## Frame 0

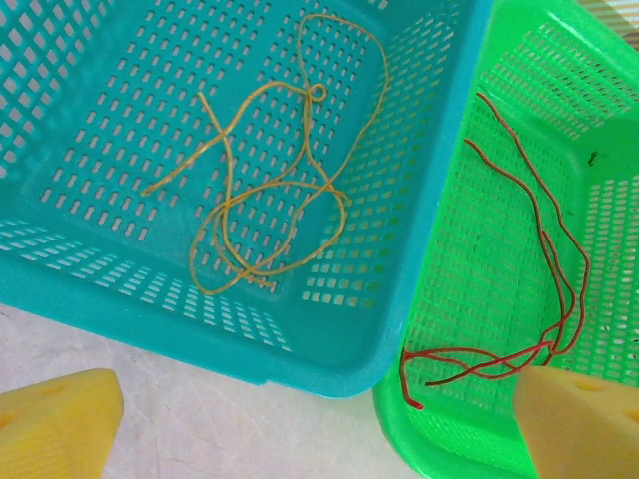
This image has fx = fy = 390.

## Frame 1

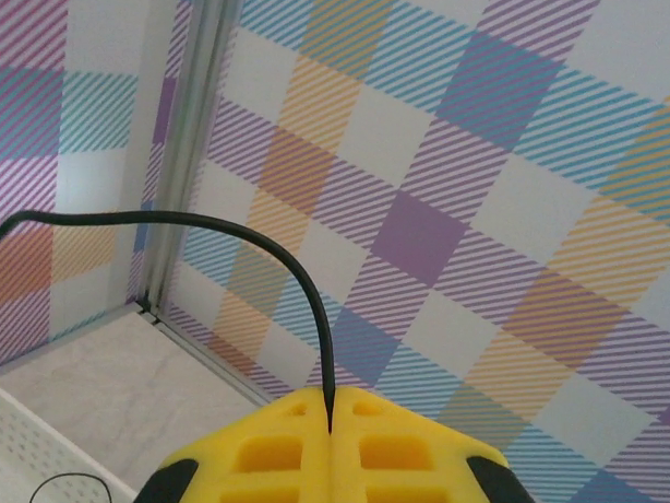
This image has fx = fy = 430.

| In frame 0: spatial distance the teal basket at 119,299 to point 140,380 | 5 in |
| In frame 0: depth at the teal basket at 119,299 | 7 in |
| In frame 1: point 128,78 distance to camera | 18 in |
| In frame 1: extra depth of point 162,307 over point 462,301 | 8 in |
